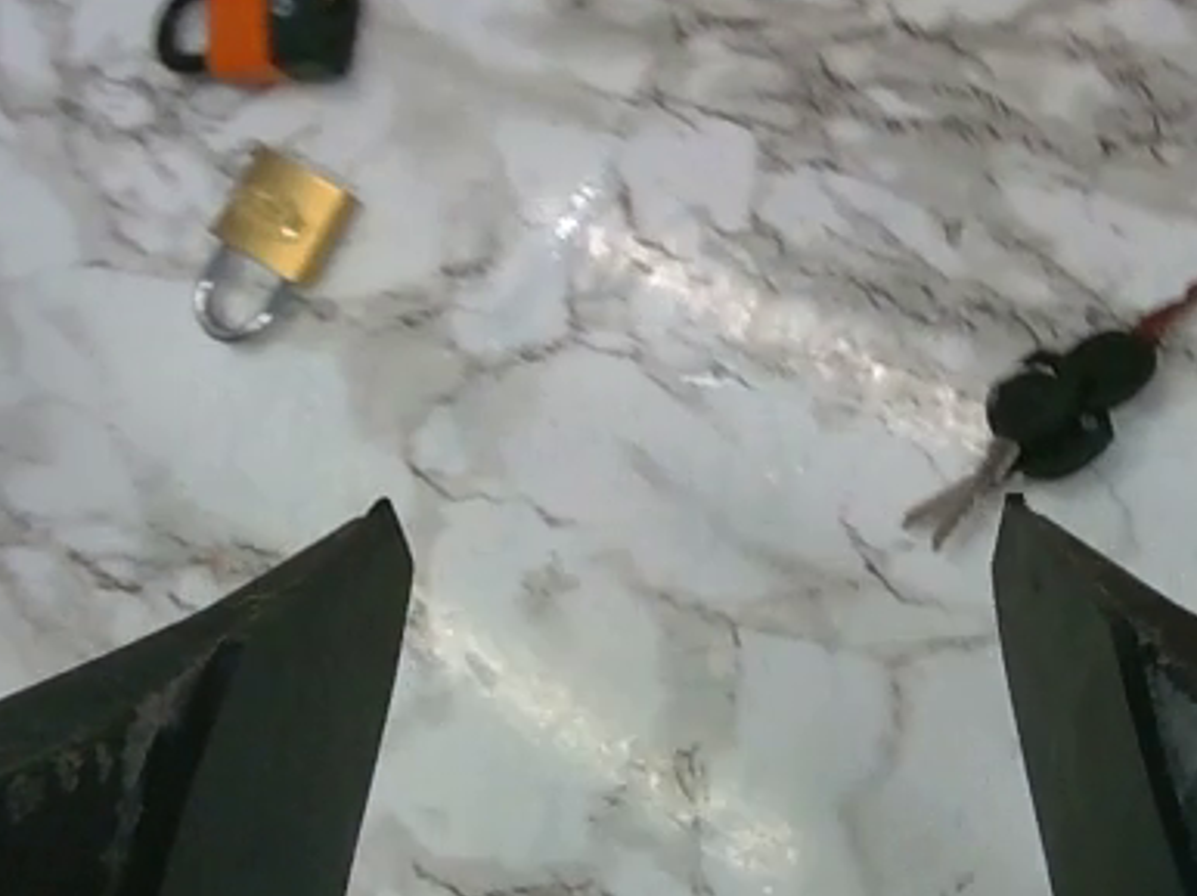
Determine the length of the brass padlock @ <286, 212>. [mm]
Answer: 59
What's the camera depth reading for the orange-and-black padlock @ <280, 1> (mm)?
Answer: 357
